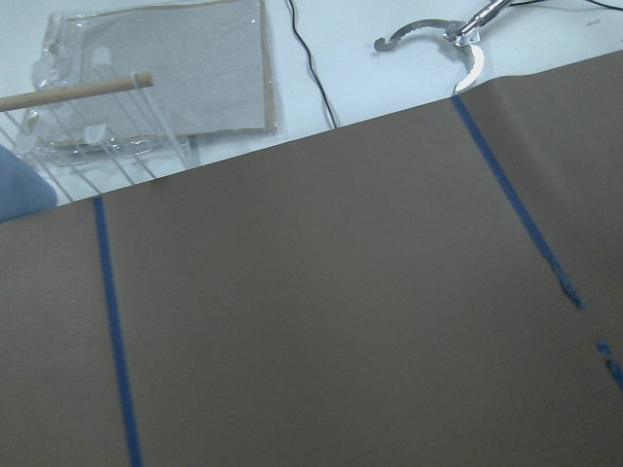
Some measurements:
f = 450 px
What is the distance between the camera and point (416, 337)?
Answer: 39.8 cm.
For this image, is point (354, 28) less than 100 cm away from the camera? (Y/N)
Answer: Y.
What's farther from the viewpoint: point (127, 226) or point (251, 68)?
Answer: Point (251, 68).
Let me know the depth of point (113, 378).
Answer: 39.8 cm.
How far does the camera sit from point (620, 419)?
Answer: 36.2 cm.
Let me know the depth of point (502, 255).
Answer: 42.4 cm.
